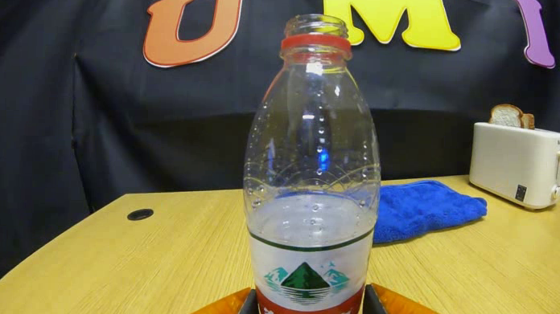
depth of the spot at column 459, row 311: 4.7 in.
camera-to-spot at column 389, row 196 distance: 13.4 in.
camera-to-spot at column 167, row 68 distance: 19.1 in.
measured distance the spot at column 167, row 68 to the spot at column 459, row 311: 24.6 in.
